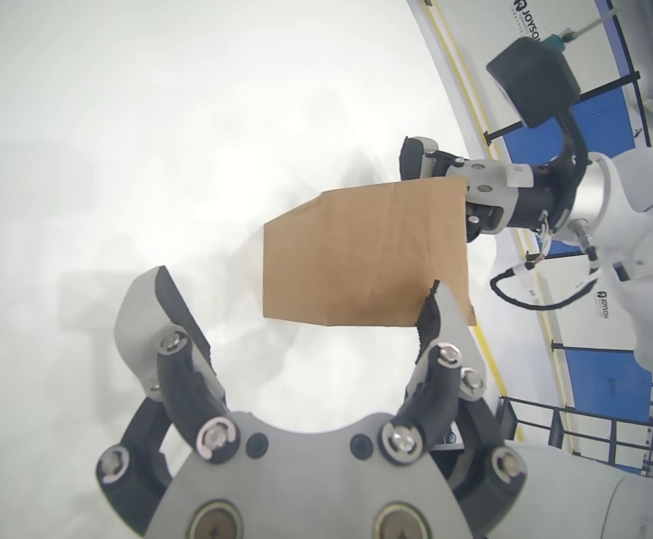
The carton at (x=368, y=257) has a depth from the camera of 12.6 centimeters.
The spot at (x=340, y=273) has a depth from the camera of 13.0 centimeters.
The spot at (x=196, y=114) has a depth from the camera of 17.6 centimeters.
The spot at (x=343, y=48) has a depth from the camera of 28.9 centimeters.
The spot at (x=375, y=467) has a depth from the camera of 5.3 centimeters.
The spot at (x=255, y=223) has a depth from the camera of 19.9 centimeters.
